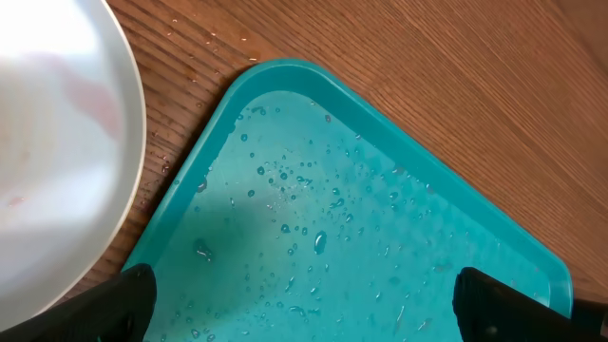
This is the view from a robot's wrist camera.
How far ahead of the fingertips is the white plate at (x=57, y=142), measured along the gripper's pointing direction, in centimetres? 5.6 cm
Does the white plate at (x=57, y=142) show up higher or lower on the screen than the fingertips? higher
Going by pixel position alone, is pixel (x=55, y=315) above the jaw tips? no
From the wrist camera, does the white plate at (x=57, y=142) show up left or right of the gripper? left
